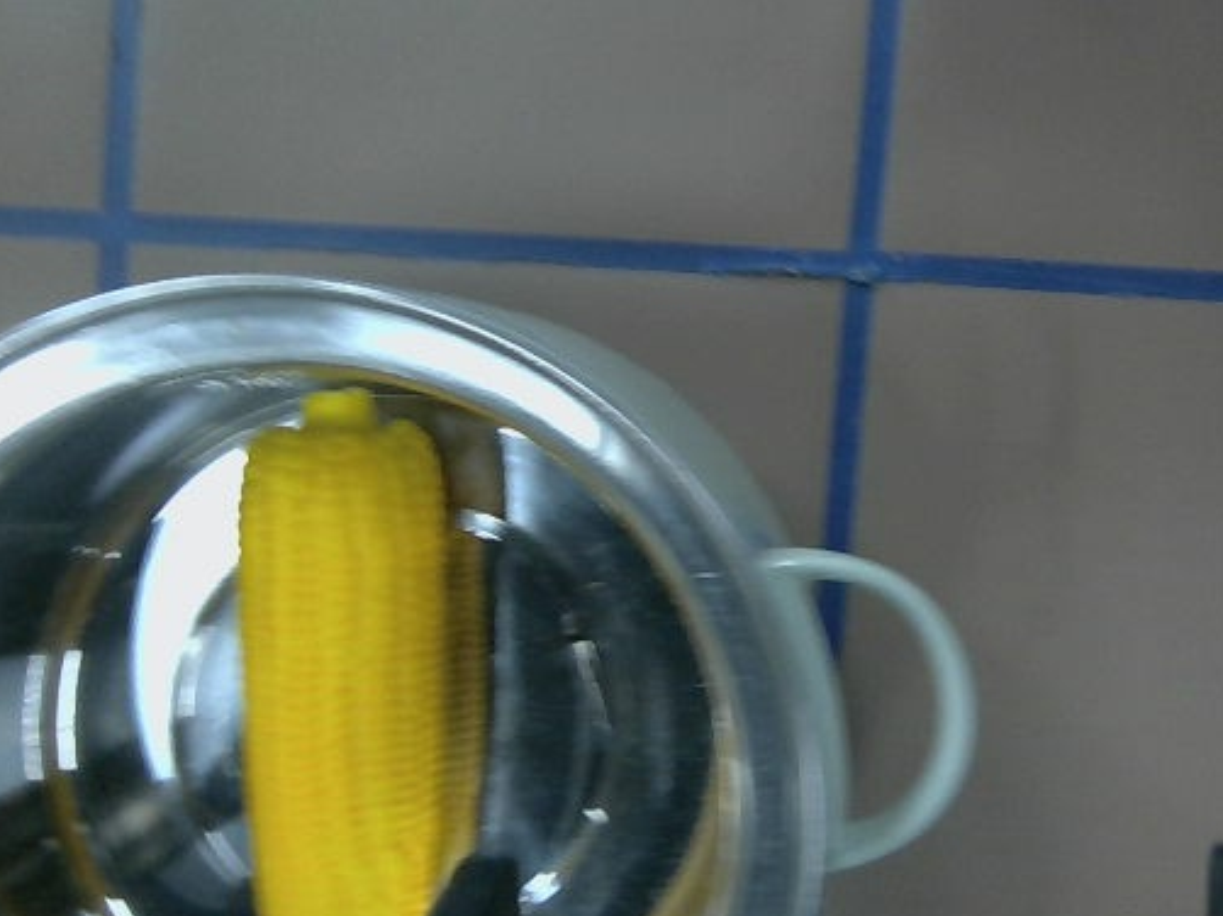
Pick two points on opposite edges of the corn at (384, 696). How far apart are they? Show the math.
Physical size ≈ 6.5 cm
Edges: (245, 701), (484, 694)
Size in the image = sqrt((484 - 245)^2 + (701 - 694)^2) = 239 px
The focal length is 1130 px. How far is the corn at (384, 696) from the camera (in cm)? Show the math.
Distance from the camera = focal length * physical size / size in the image = 1130 * 6.5 / 239 = 30.7 cm
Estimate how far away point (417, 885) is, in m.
0.304
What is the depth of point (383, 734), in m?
0.291
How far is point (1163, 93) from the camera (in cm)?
36.4
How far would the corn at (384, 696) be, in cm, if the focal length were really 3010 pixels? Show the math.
Distance from the camera = focal length * physical size / size in the image = 3010 * 6.5 / 239 = 81.9 cm
